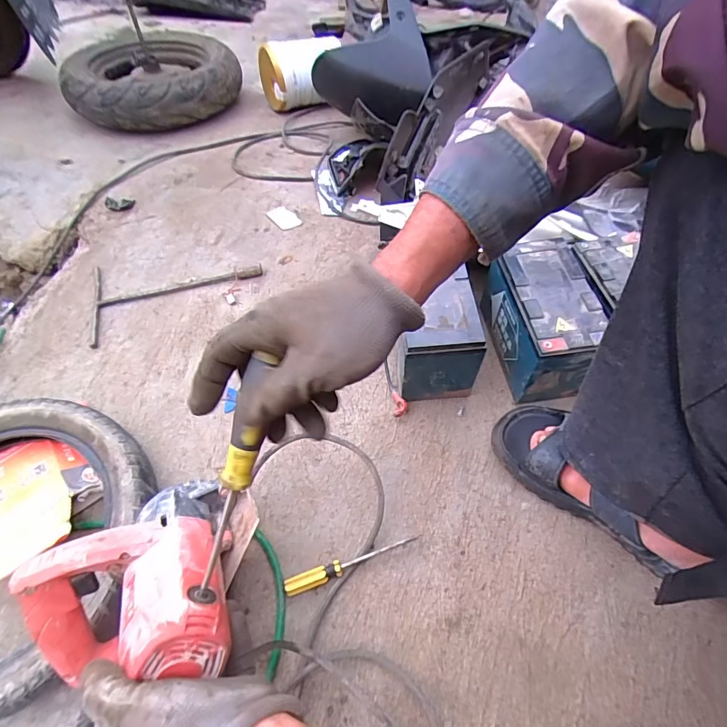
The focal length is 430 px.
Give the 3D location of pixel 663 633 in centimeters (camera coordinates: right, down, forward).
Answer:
(31.7, 28.6, 44.0)

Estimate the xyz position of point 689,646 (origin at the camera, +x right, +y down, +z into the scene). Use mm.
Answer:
(340, 296, 432)

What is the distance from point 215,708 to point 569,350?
474 mm

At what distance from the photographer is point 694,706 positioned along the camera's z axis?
1.340ft

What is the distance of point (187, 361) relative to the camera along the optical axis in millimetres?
677

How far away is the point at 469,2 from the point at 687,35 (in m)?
1.88

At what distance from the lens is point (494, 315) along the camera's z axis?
64.6cm

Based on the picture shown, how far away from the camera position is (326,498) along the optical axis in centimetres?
54.6

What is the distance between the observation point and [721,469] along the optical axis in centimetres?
34.5

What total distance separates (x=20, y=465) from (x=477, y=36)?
38.70 inches

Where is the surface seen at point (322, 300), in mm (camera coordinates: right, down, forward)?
(-25, -37, 263)

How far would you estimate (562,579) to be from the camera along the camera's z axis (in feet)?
1.56

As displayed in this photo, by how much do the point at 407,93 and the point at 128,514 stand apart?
86.6 cm

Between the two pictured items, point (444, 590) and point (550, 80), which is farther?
point (444, 590)

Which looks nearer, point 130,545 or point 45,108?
point 130,545

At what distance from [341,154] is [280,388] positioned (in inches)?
28.95

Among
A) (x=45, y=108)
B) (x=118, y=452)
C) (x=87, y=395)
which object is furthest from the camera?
(x=45, y=108)

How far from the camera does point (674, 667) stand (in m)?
0.42

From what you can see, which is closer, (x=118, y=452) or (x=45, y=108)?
(x=118, y=452)

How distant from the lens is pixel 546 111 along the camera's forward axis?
25.4 cm

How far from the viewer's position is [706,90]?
0.21 meters

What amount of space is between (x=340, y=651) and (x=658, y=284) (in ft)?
1.49

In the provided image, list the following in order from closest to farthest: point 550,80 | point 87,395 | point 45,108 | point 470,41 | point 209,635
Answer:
point 550,80, point 209,635, point 87,395, point 470,41, point 45,108
